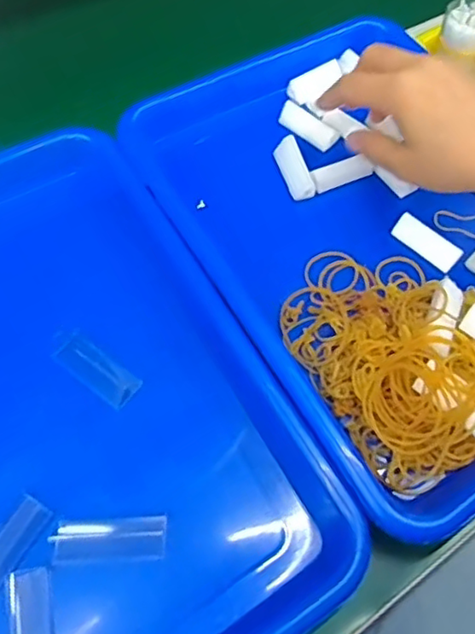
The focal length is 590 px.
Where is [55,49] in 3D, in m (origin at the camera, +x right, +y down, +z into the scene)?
(-0.265, -0.398, 0.863)

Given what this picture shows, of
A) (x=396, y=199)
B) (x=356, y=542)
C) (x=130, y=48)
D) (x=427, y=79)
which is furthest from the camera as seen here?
(x=130, y=48)

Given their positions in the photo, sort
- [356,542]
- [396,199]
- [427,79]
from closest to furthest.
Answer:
[356,542] → [427,79] → [396,199]

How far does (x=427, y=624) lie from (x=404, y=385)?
221mm

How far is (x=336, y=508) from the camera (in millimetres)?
302

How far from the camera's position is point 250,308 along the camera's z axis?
341mm

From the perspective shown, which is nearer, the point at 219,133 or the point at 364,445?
the point at 364,445

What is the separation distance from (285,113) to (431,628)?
15.22 inches

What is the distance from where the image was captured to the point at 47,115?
886mm

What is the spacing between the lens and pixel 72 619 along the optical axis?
30.2cm

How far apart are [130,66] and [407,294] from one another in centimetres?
73.3

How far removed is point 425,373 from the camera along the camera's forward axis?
31.2cm

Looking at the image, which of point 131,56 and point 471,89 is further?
point 131,56

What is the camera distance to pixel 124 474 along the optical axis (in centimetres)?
32.9

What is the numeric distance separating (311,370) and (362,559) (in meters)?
0.10

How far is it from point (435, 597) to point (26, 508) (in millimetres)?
299

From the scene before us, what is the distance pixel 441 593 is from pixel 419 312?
0.23 meters

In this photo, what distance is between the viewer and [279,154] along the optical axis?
40.8cm

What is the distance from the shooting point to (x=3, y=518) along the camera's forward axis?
0.32m

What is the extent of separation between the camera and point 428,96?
31.6 cm

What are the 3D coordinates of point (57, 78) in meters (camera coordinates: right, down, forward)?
(-0.264, -0.357, 0.873)

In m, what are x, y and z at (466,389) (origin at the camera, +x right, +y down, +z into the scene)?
(0.121, 0.037, 0.308)

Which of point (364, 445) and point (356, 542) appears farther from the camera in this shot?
point (364, 445)
